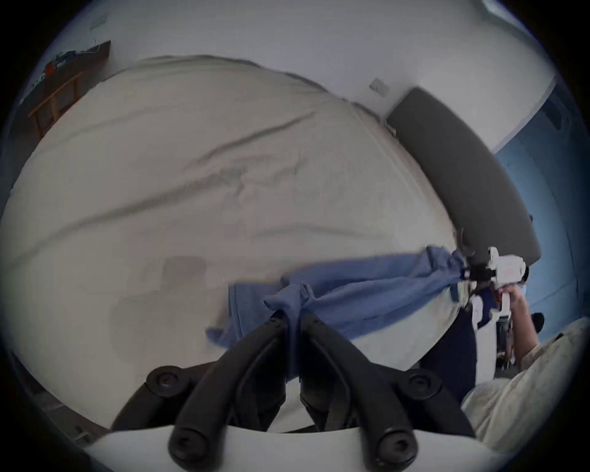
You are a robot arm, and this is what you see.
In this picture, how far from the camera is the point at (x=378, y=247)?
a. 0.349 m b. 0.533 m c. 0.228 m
a
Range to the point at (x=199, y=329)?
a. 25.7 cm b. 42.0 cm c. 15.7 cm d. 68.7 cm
c
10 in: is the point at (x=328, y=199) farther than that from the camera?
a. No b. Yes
b
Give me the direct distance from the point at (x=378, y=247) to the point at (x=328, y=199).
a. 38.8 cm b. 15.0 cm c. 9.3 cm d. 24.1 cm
b
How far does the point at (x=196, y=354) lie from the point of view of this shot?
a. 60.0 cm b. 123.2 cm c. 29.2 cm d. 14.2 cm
d
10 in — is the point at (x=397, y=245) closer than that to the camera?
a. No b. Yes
a
